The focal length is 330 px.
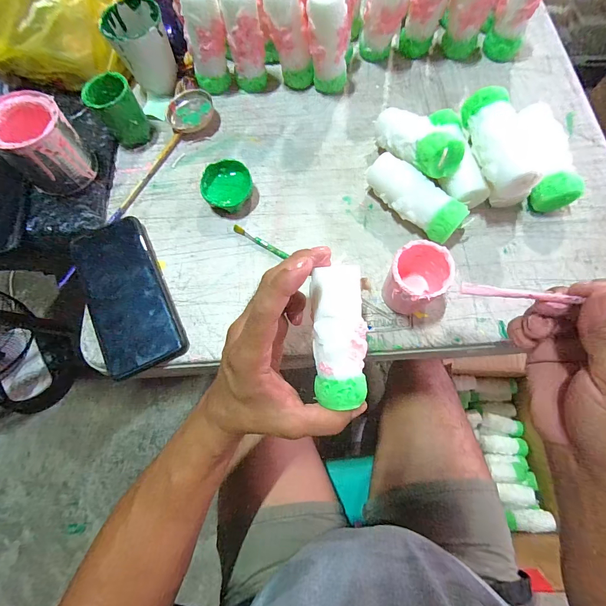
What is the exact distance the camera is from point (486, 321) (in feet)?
1.058

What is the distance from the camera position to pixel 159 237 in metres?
0.364

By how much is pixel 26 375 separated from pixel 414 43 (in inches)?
49.23

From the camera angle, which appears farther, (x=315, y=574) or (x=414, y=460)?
(x=414, y=460)

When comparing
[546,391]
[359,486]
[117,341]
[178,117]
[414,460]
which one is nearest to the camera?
[546,391]

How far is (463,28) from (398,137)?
0.197m

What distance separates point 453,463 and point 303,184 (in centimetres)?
43.8

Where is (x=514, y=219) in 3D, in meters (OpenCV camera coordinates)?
(0.225, -0.089, 0.353)

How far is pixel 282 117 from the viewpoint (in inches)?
16.29

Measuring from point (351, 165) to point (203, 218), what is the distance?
0.180 meters

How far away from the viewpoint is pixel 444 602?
27.1 cm

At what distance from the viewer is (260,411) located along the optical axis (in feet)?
0.829

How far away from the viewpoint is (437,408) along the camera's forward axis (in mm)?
522

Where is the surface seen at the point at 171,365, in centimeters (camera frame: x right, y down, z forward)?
(-12.8, 6.1, 32.4)

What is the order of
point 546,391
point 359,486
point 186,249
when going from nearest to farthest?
point 546,391
point 186,249
point 359,486

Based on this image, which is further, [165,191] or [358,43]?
[358,43]

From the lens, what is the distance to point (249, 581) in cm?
43.8

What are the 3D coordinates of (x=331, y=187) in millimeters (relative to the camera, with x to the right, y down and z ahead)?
(32, -131, 376)

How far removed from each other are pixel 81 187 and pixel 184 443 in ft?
0.996

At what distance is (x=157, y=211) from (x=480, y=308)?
360 millimetres

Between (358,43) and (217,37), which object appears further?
(358,43)

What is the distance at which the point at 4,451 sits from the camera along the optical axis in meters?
1.025

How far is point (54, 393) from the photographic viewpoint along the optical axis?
1.048 metres
